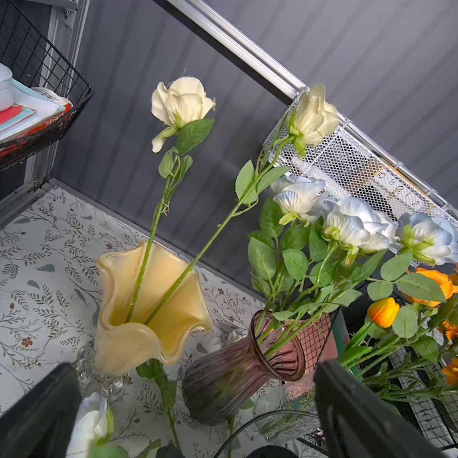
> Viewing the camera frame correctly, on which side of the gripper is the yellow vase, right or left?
left
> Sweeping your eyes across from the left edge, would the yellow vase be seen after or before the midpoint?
before
